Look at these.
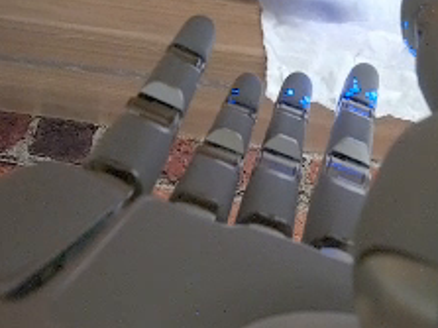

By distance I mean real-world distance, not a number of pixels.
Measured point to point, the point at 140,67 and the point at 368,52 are 0.205m apart.
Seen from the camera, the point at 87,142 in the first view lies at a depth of 0.659m.
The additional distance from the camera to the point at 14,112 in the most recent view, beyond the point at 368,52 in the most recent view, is 0.466m.
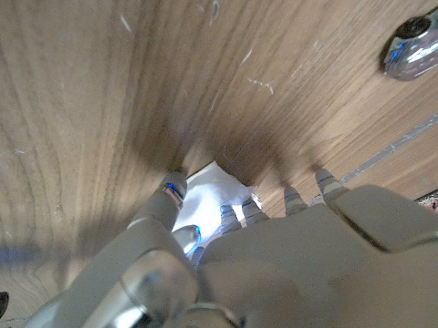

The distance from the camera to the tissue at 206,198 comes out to 0.161m.
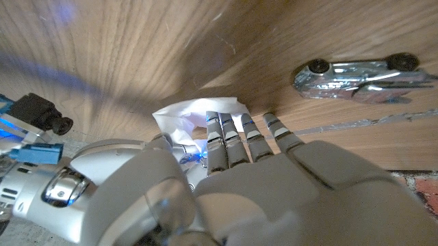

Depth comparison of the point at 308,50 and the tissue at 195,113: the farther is the tissue at 195,113.
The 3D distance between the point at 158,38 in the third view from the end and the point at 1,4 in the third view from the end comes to 0.092m.
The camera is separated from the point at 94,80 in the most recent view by 0.178m.
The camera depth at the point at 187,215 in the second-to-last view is 0.170m.
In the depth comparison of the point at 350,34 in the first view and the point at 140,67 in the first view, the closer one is the point at 350,34 in the first view.
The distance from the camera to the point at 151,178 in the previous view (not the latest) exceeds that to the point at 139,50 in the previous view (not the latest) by 0.063m.
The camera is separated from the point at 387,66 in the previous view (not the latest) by 0.110m.
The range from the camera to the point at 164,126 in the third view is 0.173m.
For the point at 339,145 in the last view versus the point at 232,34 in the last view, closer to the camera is the point at 232,34 in the last view.
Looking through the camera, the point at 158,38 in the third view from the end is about 0.290m away.
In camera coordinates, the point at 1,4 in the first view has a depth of 0.287m.
